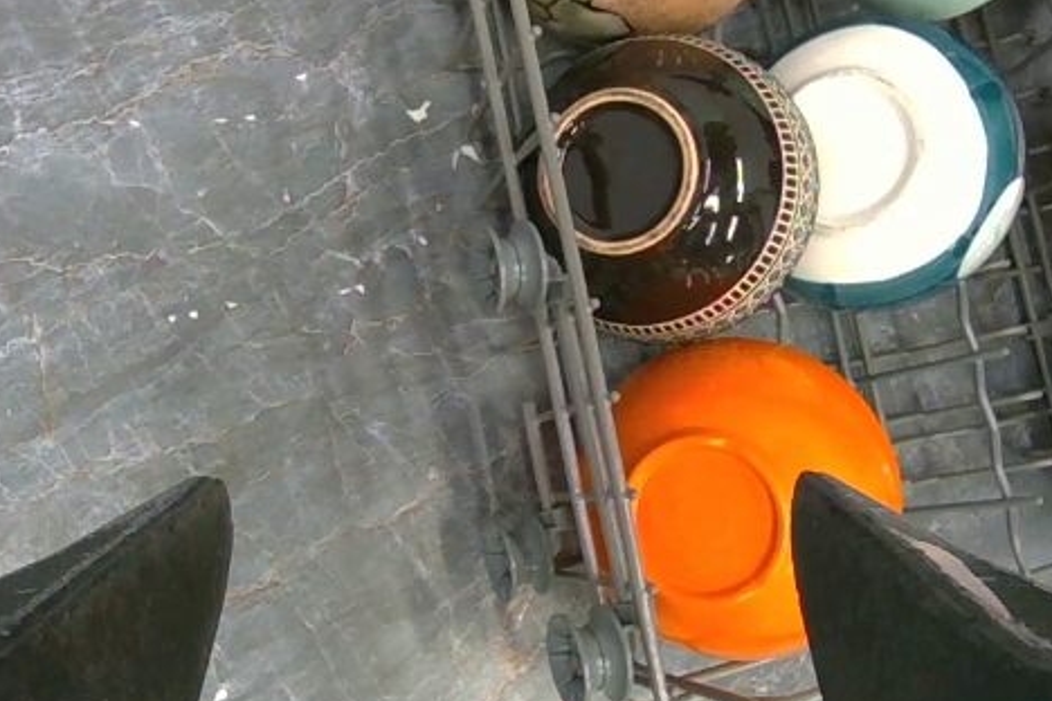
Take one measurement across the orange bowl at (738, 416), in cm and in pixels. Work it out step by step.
Physical size ≈ 10.4 cm
Edge pixels: (737, 340), (796, 649)
Size in pixels = √((796 - 737)² + (649 - 340)²) = 315 px
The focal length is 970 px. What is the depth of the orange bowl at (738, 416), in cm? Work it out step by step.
Distance from the camera = focal length · physical size / size in pixels = 970 · 10.4 / 315 = 32.0 cm
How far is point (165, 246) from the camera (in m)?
0.344
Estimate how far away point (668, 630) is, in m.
0.324
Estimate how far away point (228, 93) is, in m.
0.359
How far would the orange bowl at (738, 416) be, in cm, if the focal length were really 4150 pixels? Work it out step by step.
Distance from the camera = focal length · physical size / size in pixels = 4150 · 10.4 / 315 = 137.0 cm
